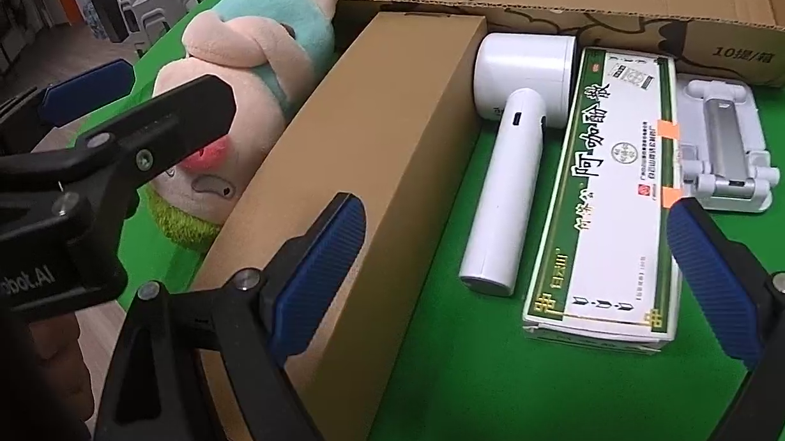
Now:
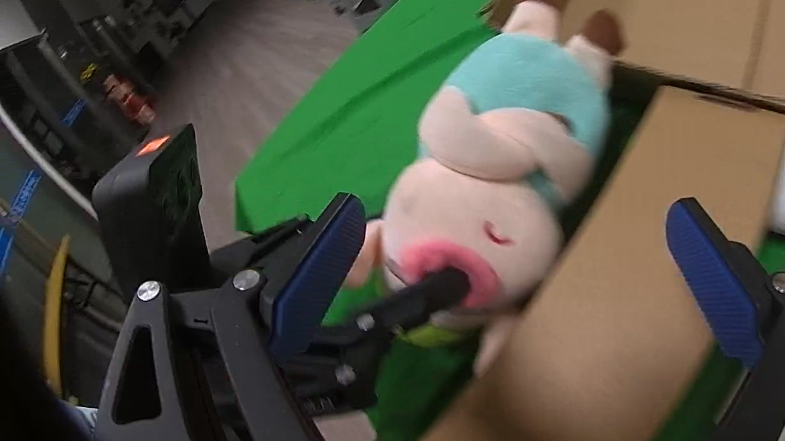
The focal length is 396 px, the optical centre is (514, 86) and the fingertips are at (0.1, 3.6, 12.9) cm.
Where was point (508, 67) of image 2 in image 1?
out of view
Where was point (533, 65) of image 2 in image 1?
out of view
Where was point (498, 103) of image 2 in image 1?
[240, 15]
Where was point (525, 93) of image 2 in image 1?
[262, 10]
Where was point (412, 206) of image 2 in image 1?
[167, 80]
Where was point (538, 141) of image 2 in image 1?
[265, 37]
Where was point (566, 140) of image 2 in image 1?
[288, 40]
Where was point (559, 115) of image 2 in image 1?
[285, 25]
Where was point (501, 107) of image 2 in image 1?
[242, 16]
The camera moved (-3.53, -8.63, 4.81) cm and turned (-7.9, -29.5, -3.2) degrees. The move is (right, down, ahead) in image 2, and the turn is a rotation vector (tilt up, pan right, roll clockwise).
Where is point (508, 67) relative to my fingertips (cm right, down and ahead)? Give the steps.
Same point in image 1: out of view, so can't triangulate
Depth ≈ 20.3 cm
Right of the camera = (x − centre x) × depth ÷ focal length = (508 − 514) × 20.3 ÷ 396 = -0.3 cm
Down from the camera = (y − centre y) × depth ÷ focal length = (67 − 86) × 20.3 ÷ 396 = -1.0 cm
From the fingertips = (right, down, depth) − fingertips = (-0.3, -1.0, 20.3) − (0.1, 3.6, 12.9) = (-0.4, -4.6, 7.4) cm
Between the fingers? no
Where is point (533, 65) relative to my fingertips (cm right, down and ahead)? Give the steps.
Same point in image 1: out of view, so can't triangulate
Depth ≈ 20.5 cm
Right of the camera = (x − centre x) × depth ÷ focal length = (533 − 514) × 20.5 ÷ 396 = 1.0 cm
Down from the camera = (y − centre y) × depth ÷ focal length = (65 − 86) × 20.5 ÷ 396 = -1.1 cm
From the fingertips = (right, down, depth) − fingertips = (1.0, -1.1, 20.5) − (0.1, 3.6, 12.9) = (0.9, -4.7, 7.6) cm
Between the fingers? no
